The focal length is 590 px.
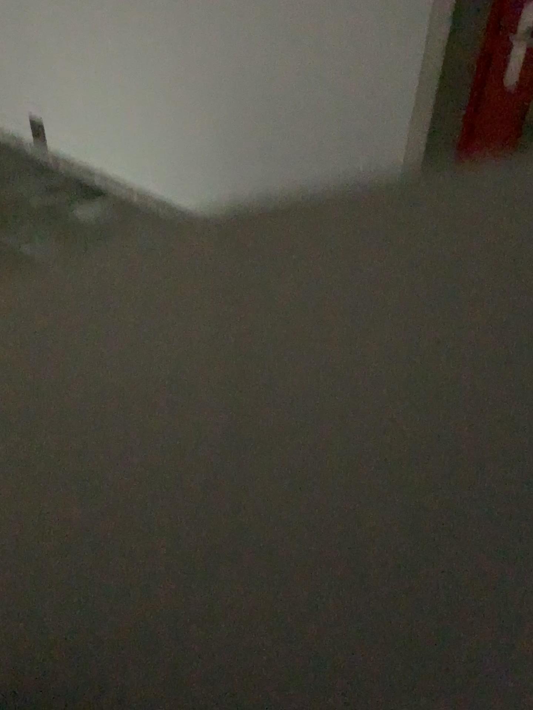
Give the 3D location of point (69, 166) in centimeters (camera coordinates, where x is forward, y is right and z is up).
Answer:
(324, -108, 100)

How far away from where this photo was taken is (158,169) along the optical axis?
9.27ft

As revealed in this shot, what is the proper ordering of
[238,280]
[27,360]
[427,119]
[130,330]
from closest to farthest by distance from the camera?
1. [427,119]
2. [27,360]
3. [130,330]
4. [238,280]

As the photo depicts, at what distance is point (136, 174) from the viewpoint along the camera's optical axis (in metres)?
2.95

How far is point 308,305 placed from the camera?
2.34m

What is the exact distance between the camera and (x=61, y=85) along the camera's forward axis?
9.85ft

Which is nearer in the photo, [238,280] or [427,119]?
[427,119]

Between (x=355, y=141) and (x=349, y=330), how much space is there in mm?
679

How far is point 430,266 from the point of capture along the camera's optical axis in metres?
2.23

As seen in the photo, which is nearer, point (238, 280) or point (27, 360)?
point (27, 360)

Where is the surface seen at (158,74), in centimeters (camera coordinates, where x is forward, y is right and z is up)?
(251, -46, 117)

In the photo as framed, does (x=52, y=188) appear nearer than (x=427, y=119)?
No

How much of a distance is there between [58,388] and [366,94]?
1.41 m

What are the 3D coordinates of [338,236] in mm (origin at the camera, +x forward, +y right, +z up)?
(2303, 288, 439)

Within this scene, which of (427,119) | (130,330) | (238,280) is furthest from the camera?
(238,280)

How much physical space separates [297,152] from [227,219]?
55 centimetres

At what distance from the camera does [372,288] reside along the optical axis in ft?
7.59

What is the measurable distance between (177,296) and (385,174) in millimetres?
925

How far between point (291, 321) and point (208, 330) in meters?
0.32

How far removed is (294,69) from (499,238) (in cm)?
93

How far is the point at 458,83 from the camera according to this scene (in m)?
1.83

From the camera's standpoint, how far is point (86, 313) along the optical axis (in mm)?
2256

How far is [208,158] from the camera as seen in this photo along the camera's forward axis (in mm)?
2568
